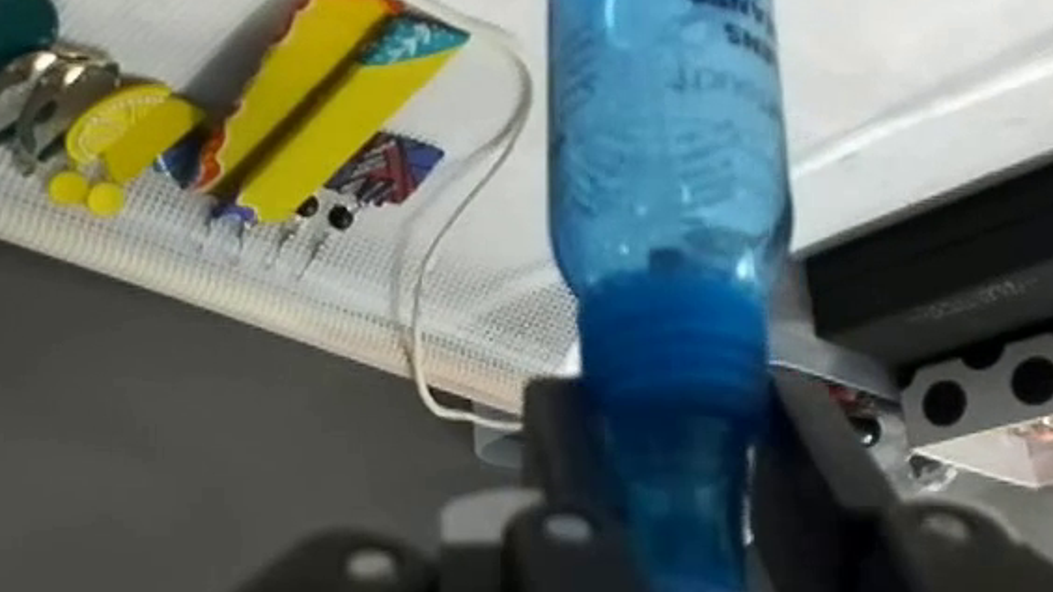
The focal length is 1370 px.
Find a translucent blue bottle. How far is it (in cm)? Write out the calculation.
Pixel: (673, 193)
Edges: (549, 177), (786, 175)
Size in pixels = √((786 - 549)² + (177 - 175)²) = 237 px
Physical size ≈ 3.0 cm
Distance from the camera = focal length × physical size / size in pixels = 1370 × 3.0 / 237 = 17.3 cm
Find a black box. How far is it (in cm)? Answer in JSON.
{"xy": [1003, 262], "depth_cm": 44.9}
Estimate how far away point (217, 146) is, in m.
0.372
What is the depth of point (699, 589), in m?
0.154
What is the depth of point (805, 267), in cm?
50.3
